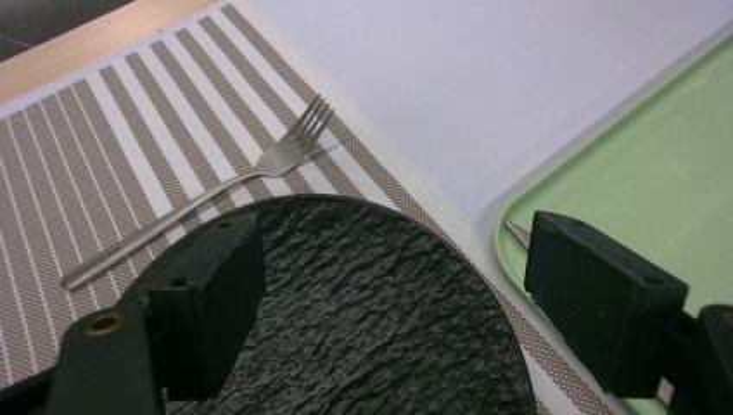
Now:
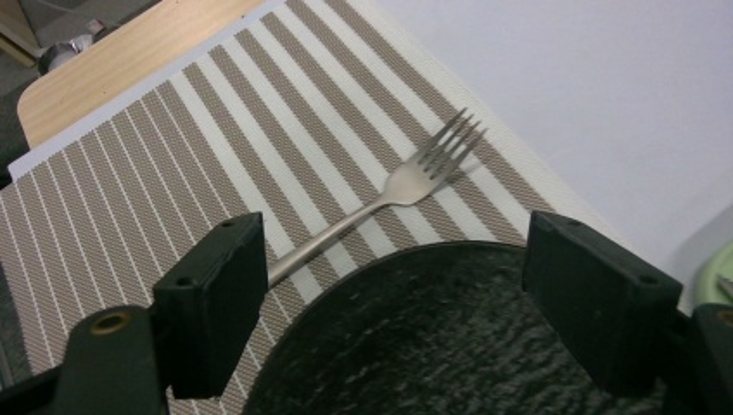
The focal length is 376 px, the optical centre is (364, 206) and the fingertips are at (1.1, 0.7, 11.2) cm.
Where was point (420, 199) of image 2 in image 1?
[286, 171]
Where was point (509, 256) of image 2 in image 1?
[343, 205]
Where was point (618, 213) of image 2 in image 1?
[444, 180]
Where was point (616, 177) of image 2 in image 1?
[445, 153]
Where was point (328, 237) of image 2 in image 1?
[203, 201]
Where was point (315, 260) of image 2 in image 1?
[188, 216]
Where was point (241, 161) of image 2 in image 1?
[138, 143]
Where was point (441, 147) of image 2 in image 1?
[305, 126]
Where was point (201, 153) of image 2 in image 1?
[104, 136]
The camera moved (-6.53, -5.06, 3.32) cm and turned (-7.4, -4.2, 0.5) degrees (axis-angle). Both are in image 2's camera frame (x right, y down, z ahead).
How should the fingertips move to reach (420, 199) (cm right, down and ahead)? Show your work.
In image 1: (286, 171)
Lens distortion: small
With the camera's turn undone = (286, 171) rotated by (7.4, 4.2, -0.5) degrees = (313, 122)
Parallax in x = 313 - 420 = -107 px
Pixels from centre = 313 - 364 = -51 px
Depth = (focal length * move right - pixels from centre * move ahead) / parallax = (376 * (-6.53) - (-51) * 3.32) / (-107) = (-2455.28 - (-169.32)) / (-107) = -2285.96 / (-107) = 21.4 cm
Right of the camera = (x - centre x) * depth / focal length = (420 - 364) * 21.4 / 376 = 3.2 cm
Down from the camera = (y - centre y) * depth / focal length = (199 - 206) * 21.4 / 376 = -0.4 cm
From the fingertips = (right, down, depth) - fingertips = (3.2, -0.4, 21.4) - (1.1, 0.7, 11.2) = (2.1, -1.1, 10.2) cm
Is that point where the fingertips would close? no
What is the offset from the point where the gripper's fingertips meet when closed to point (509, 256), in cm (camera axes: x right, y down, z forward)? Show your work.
In image 1: (343, 205)
Lens distortion: small
With the camera's turn undone = (343, 205) rotated by (7.4, 4.2, -0.5) degrees = (370, 156)
Parallax in x = 370 - 509 = -139 px
Pixels from centre = 370 - 364 = 6 px
Depth = (focal length * move right - pixels from centre * move ahead) / parallax = (376 * (-6.53) - 6 * 3.32) / (-139) = (-2455.28 - 19.92) / (-139) = -2475.2 / (-139) = 17.8 cm
Right of the camera = (x - centre x) * depth / focal length = (509 - 364) * 17.8 / 376 = 6.9 cm
Down from the camera = (y - centre y) * depth / focal length = (256 - 206) * 17.8 / 376 = 2.4 cm
From the fingertips = (right, down, depth) - fingertips = (6.9, 2.4, 17.8) - (1.1, 0.7, 11.2) = (5.8, 1.7, 6.6) cm
Is that point where the fingertips would close? no
